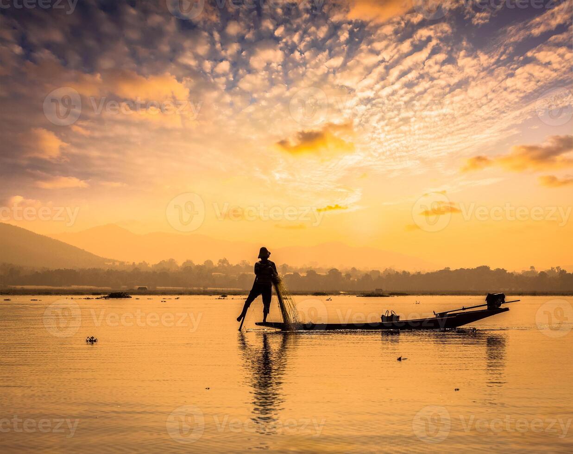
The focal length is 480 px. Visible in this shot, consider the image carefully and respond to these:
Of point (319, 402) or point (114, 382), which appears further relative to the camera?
point (114, 382)

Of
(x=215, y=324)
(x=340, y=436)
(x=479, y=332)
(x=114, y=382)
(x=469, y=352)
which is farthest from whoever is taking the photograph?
(x=215, y=324)

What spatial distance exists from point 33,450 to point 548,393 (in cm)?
1696

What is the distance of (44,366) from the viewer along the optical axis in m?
24.0

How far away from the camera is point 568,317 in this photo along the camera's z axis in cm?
7894

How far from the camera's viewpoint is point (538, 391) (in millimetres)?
18203

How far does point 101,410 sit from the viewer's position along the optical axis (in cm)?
1512

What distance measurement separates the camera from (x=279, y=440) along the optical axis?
1185cm

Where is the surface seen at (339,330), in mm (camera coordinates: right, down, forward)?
(4954, 9628, 45094)

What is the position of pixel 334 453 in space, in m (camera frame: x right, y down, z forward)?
(1.09, 5.17, 11.09)

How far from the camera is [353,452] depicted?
36.6 ft

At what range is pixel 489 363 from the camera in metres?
25.2

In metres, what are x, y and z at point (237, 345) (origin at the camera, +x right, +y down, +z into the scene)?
(-3.37, 8.21, 33.62)

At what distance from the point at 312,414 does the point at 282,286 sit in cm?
2444

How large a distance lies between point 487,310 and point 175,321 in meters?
39.0

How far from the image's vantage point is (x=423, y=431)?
12883 mm

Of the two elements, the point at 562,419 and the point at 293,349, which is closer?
the point at 562,419

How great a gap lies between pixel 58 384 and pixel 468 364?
62.9 feet

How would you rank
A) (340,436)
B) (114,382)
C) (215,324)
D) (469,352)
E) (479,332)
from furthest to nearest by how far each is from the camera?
(215,324)
(479,332)
(469,352)
(114,382)
(340,436)

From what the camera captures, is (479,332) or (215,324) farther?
(215,324)

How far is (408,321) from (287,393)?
97.5 feet

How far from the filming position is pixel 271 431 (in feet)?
41.5

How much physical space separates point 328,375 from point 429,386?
4.43 meters
